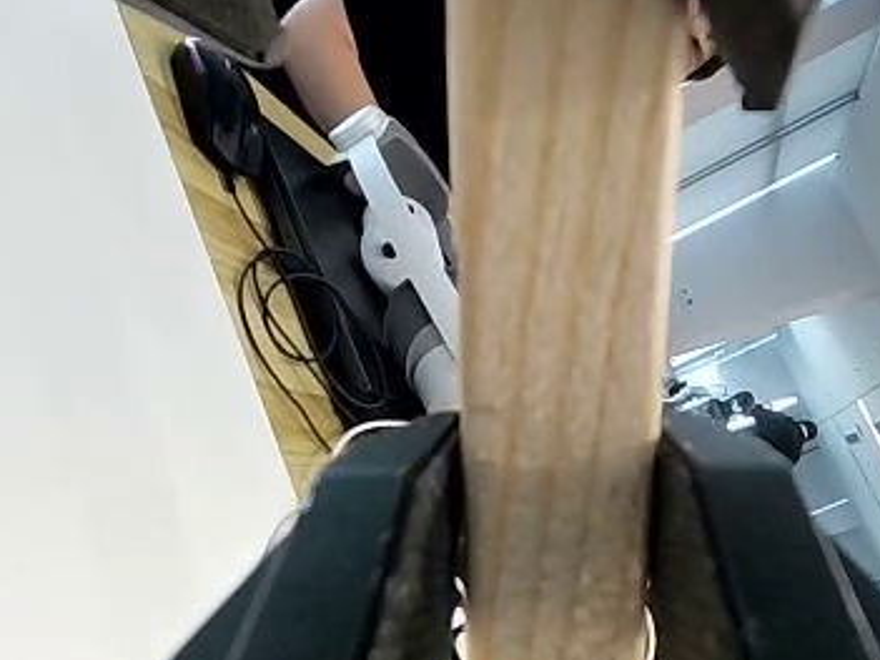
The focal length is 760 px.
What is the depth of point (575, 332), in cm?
8.2
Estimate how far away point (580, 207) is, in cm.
7.9
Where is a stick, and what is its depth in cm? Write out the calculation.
Pixel: (552, 337)
Edges: (462, 337), (665, 334)
Apparent size = √((665 - 462)² + (337 - 334)²) = 203 px
Actual size ≈ 2.2 cm
Depth = focal length · actual size / apparent size = 760 · 2.2 / 203 = 8.2 cm
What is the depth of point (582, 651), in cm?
9.4
